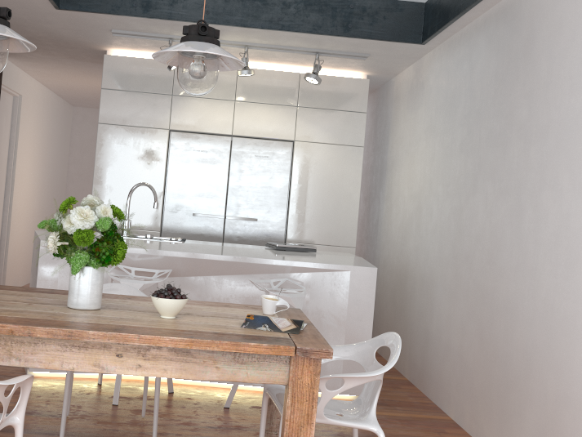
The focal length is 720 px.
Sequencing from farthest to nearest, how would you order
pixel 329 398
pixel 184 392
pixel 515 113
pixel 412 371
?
pixel 412 371 > pixel 184 392 > pixel 515 113 > pixel 329 398

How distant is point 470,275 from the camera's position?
441 centimetres

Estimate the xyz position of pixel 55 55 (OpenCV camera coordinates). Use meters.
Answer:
(-2.28, -1.58, 6.86)

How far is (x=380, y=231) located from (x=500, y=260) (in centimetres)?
283

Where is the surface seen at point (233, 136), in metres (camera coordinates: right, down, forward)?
(-0.52, -0.74, 6.50)

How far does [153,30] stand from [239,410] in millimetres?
3013

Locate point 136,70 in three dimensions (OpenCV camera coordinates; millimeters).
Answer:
(-1377, -1319, 6361)

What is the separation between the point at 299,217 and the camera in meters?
6.53

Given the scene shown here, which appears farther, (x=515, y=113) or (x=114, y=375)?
(x=114, y=375)

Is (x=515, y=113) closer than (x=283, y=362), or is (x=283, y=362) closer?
(x=283, y=362)

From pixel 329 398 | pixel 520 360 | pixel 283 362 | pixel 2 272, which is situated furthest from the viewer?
pixel 2 272

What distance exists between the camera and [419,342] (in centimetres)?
533

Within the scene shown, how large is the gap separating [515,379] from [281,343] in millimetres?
1734

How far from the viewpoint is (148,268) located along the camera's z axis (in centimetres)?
457

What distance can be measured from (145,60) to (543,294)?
165 inches

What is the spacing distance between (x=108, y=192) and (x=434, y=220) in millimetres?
2886

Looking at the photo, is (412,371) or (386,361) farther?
(386,361)

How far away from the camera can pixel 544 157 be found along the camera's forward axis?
355 centimetres

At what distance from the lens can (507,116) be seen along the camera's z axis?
4042mm

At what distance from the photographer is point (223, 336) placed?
2465 millimetres

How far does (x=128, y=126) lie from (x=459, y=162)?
3.04 m

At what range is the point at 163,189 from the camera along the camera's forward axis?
6.40 m

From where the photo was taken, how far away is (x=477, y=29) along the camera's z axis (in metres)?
4.61
